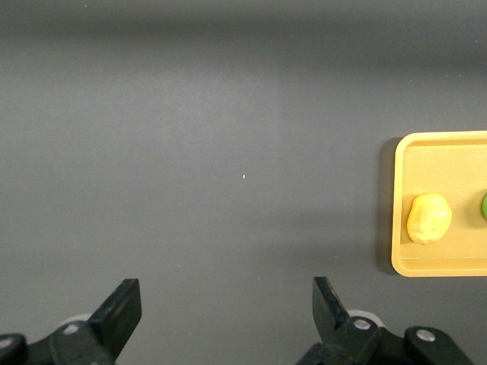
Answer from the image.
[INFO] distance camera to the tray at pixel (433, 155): 21.0 inches
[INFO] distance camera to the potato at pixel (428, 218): 19.8 inches
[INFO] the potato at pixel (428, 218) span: 3.6 inches
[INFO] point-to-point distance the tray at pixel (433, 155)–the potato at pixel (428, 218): 4.7 inches
